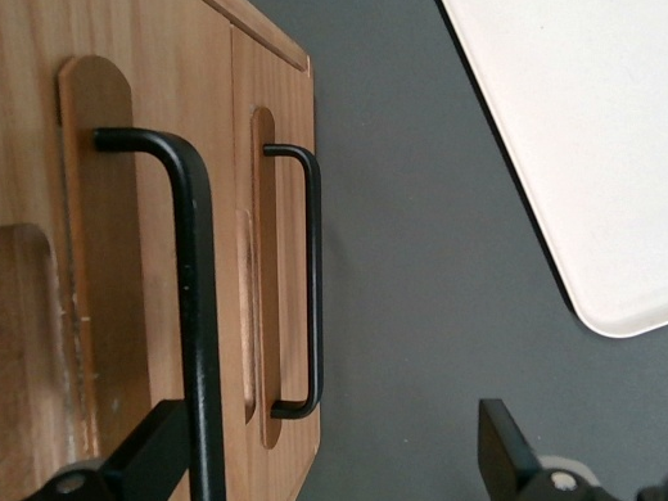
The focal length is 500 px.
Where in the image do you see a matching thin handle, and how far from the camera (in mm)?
[311,278], 300 mm

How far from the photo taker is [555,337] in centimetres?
39.7

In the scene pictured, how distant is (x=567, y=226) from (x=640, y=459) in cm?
20.6

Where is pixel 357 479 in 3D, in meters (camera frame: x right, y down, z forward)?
(0.022, 0.212, 0.459)

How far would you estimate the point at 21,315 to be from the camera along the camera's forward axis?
5.18 inches

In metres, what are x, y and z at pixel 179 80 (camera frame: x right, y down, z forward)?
(-0.062, -0.068, 0.199)

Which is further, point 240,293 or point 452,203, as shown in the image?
point 452,203

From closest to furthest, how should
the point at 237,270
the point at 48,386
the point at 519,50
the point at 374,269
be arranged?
the point at 48,386 → the point at 237,270 → the point at 519,50 → the point at 374,269

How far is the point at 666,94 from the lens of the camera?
0.35m

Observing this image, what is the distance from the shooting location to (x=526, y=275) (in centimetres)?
39.4

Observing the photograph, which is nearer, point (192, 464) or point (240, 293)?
point (192, 464)

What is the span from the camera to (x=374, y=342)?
0.43 m

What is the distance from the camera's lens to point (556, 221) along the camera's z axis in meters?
0.38

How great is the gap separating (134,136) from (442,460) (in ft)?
1.30

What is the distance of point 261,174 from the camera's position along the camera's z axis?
0.28 metres

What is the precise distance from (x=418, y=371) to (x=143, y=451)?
0.34 m

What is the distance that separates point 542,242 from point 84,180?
1.120 ft

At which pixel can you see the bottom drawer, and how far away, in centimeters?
(279, 278), 31.8 centimeters

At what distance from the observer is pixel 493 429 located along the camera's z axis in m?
0.12
